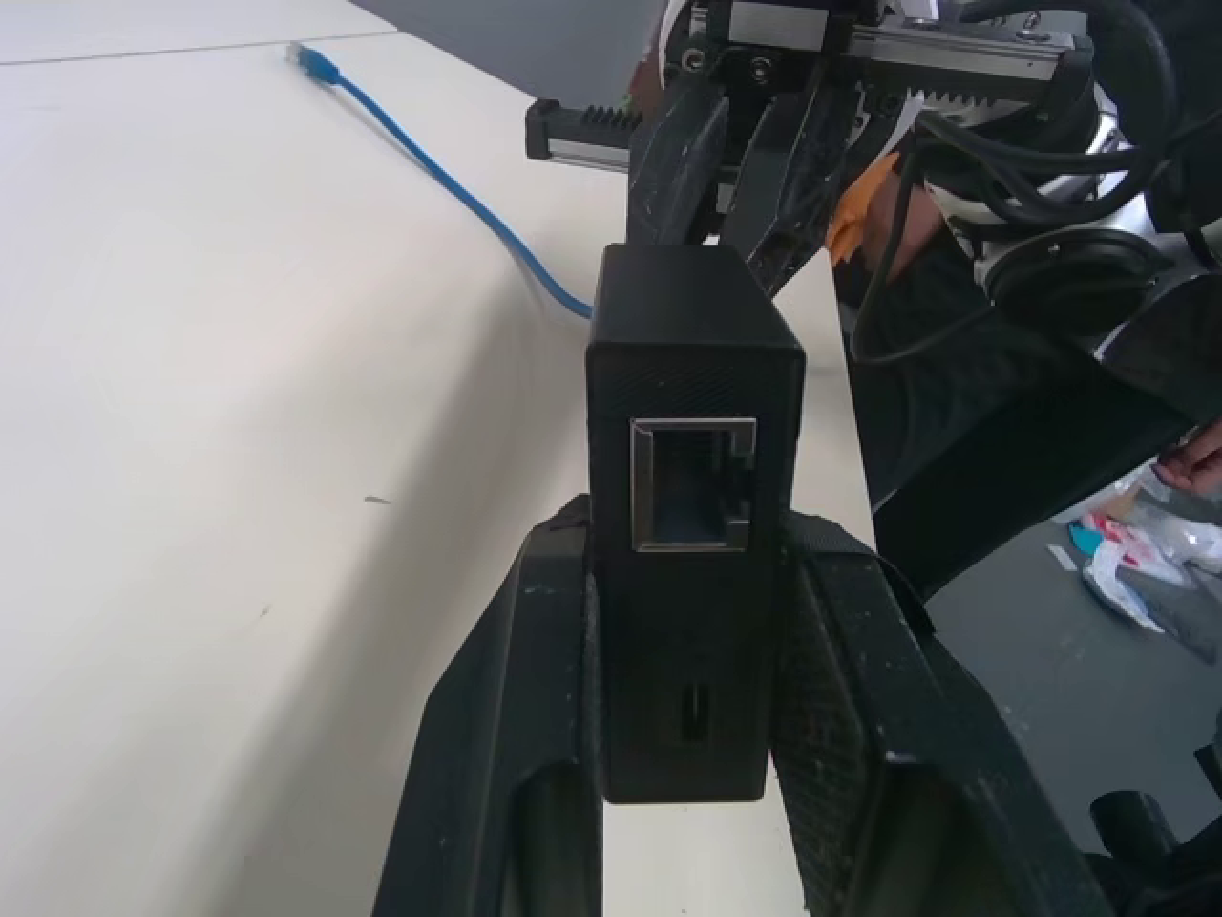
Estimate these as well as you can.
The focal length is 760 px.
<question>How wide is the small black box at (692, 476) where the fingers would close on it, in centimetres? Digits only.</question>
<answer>1.9</answer>
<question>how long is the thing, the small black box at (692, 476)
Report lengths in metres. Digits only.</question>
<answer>0.073</answer>
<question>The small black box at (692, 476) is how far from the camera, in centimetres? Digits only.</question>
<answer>7.7</answer>
